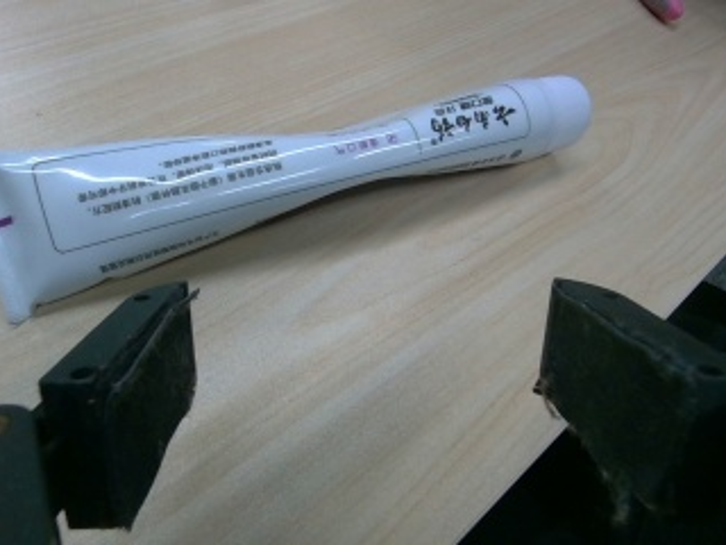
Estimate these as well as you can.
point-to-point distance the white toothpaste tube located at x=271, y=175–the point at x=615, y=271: 12.1 cm
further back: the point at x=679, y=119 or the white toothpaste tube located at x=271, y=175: the point at x=679, y=119
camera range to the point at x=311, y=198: 15.0 cm
